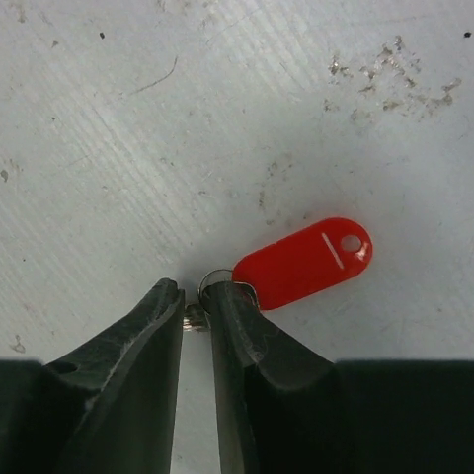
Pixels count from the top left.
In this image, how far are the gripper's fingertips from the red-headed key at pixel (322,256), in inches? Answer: About 1.7 in.
